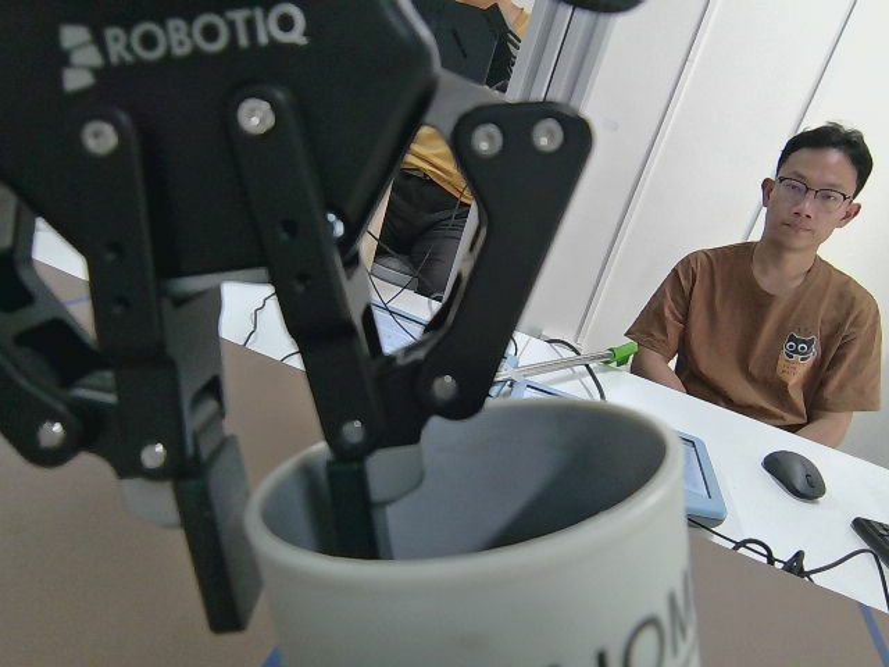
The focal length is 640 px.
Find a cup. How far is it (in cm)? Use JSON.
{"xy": [522, 478], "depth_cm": 16.2}
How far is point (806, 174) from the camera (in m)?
1.38
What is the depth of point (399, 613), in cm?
9.4
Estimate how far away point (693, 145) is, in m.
2.24
